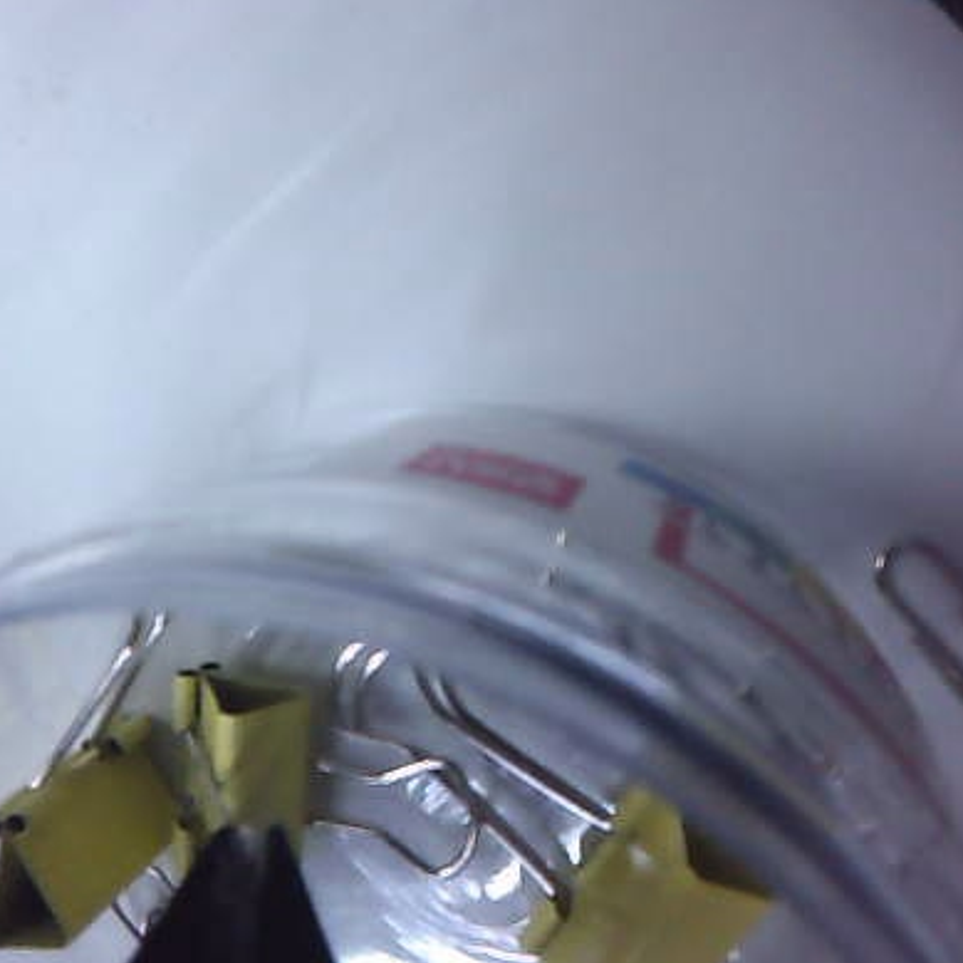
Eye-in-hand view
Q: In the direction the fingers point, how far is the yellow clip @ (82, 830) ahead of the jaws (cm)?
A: Approx. 1.9 cm
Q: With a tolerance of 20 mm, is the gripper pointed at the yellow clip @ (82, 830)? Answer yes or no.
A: No
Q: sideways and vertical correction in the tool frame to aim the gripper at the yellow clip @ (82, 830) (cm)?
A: 2.2 cm to the left; 2.4 cm down
